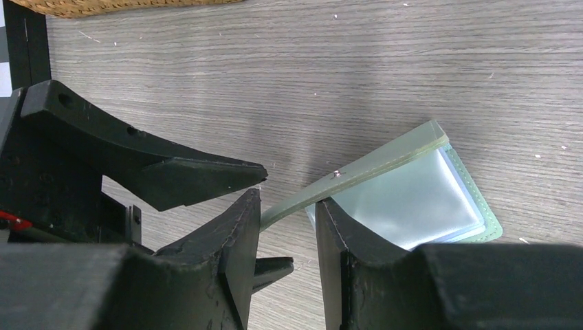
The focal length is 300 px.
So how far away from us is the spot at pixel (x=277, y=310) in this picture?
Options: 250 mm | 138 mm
250 mm

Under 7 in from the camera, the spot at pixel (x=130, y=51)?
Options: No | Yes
No

